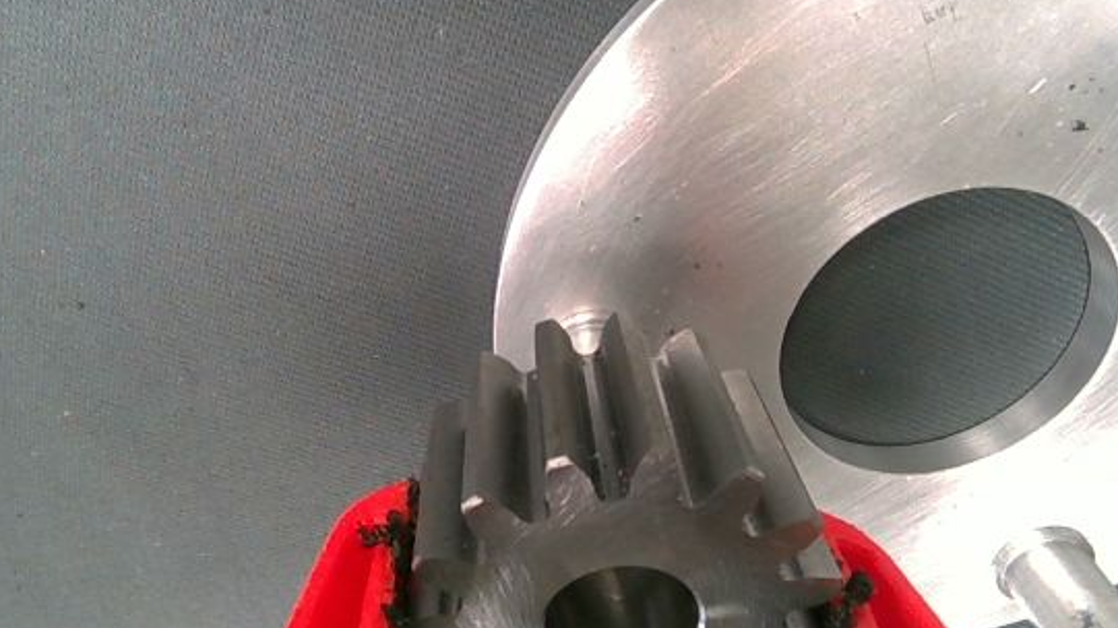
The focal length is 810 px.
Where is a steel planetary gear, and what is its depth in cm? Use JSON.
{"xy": [623, 554], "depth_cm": 7.2}
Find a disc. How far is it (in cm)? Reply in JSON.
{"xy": [912, 58], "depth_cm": 9.7}
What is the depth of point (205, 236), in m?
0.117
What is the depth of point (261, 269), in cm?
12.0
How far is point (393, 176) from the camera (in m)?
0.113
